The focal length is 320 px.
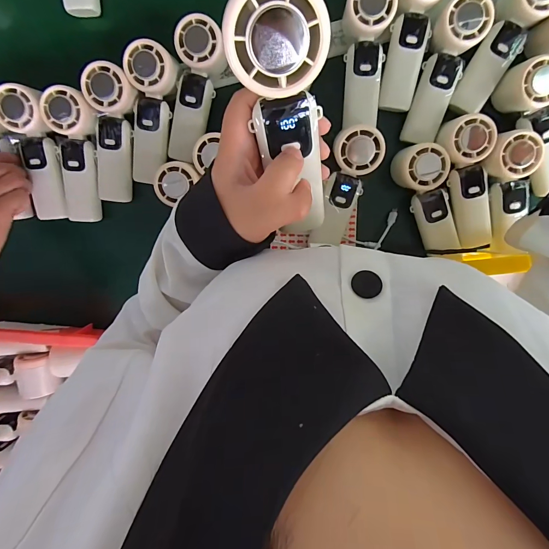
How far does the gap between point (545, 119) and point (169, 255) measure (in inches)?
18.76

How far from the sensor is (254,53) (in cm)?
16.0

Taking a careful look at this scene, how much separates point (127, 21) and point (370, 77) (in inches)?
14.19

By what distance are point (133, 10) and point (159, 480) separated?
602 millimetres

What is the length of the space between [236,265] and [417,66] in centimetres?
35.5

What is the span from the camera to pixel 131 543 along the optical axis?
13.0 centimetres

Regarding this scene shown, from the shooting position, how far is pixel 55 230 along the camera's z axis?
0.58 metres

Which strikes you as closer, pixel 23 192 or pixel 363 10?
pixel 363 10

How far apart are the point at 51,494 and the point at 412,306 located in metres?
0.20

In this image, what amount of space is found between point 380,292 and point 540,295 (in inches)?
8.29

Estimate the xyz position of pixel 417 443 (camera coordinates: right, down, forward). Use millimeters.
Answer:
(66, 78, 156)

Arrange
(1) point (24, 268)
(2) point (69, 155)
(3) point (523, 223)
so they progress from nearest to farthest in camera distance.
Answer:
(3) point (523, 223) < (2) point (69, 155) < (1) point (24, 268)

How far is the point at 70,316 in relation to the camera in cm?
62.6

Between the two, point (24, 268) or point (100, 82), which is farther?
point (24, 268)

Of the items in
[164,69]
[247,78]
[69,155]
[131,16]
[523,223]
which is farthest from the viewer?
[131,16]

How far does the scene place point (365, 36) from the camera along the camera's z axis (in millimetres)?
366

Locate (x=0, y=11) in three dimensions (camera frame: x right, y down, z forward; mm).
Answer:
(-379, -366, 423)

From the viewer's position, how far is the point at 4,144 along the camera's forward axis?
41.2 cm

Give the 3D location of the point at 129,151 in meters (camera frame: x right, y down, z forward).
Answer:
(-0.191, -0.163, 0.414)

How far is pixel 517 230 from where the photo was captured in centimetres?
33.6

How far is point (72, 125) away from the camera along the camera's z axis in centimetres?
39.0

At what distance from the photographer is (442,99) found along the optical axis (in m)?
0.38

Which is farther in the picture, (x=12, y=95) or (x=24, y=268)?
(x=24, y=268)
